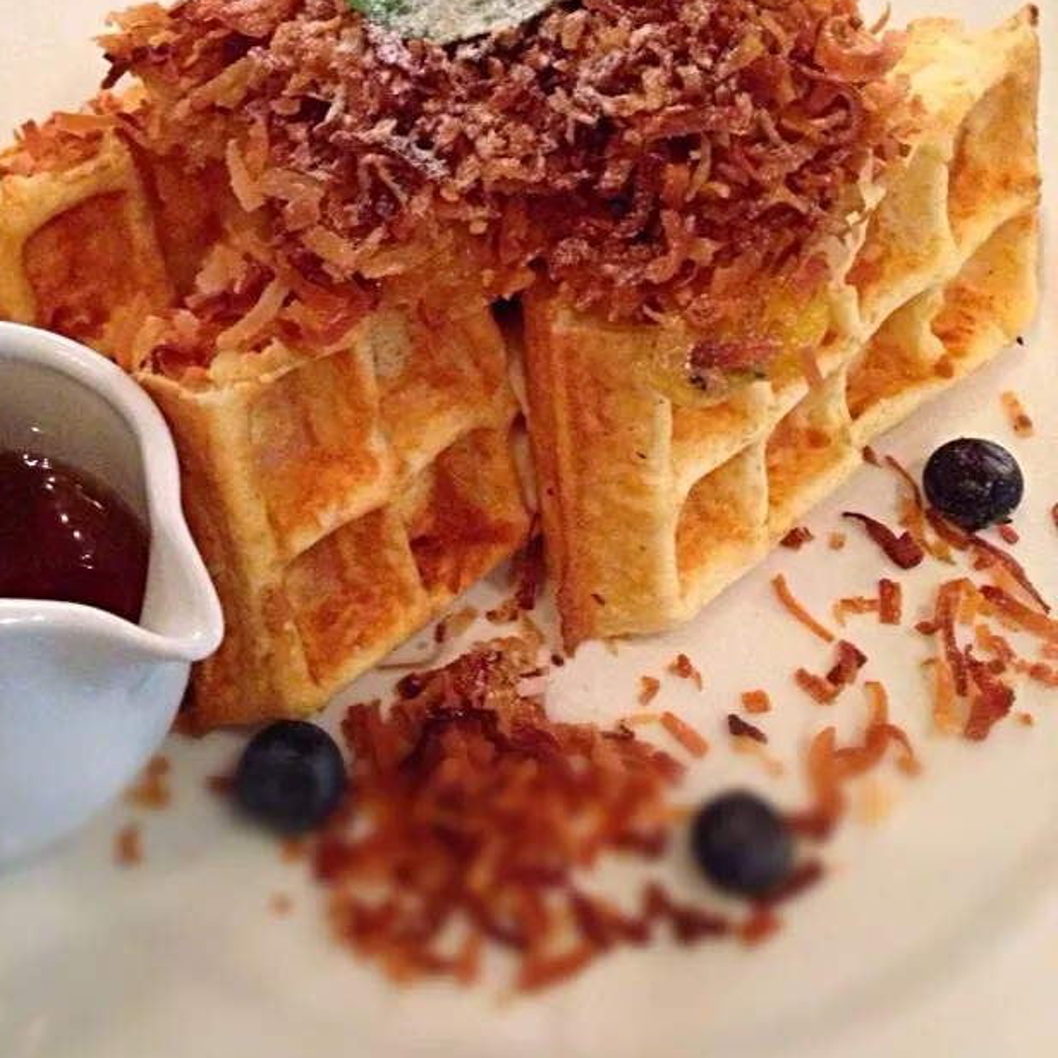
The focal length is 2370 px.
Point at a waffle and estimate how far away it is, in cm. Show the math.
Pixel: (792, 437)
Endpoints: (555, 586), (1034, 127)
Size in the image = √((1034 − 555)² + (586 − 127)²) = 663 px
True size ≈ 9.0 cm
Depth = focal length × true size ÷ size in the image = 2370 × 9.0 ÷ 663 = 32.2 cm
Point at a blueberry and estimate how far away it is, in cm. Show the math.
Pixel: (291, 777)
Endpoints: (263, 823), (318, 729)
Size in the image = √((318 − 263)² + (823 − 729)²) = 109 px
True size ≈ 1.3 cm
Depth = focal length × true size ÷ size in the image = 2370 × 1.3 ÷ 109 = 28.3 cm
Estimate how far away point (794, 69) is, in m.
0.297
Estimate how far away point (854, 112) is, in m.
0.298
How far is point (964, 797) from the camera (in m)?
0.286
